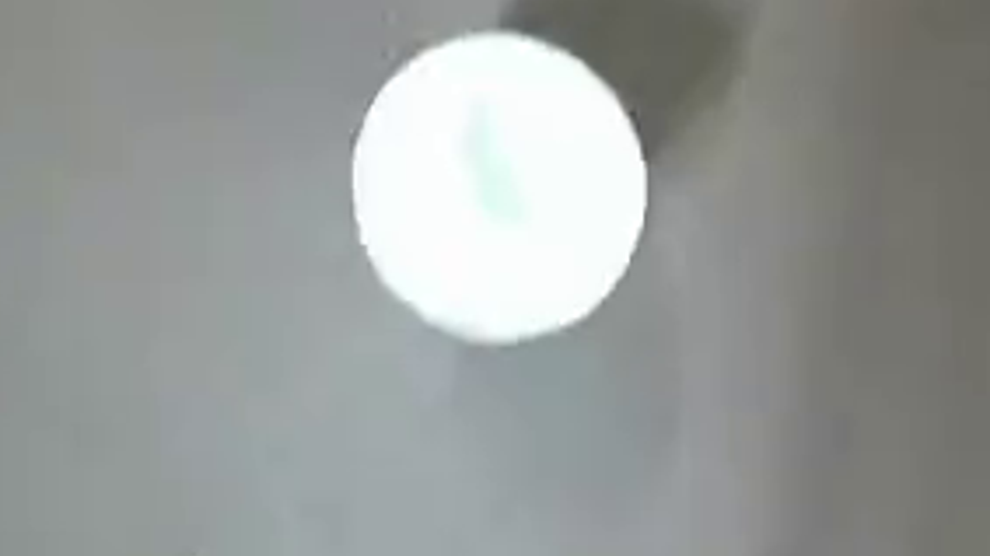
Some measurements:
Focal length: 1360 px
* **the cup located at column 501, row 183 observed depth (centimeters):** 34
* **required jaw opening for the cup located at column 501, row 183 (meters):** 0.07
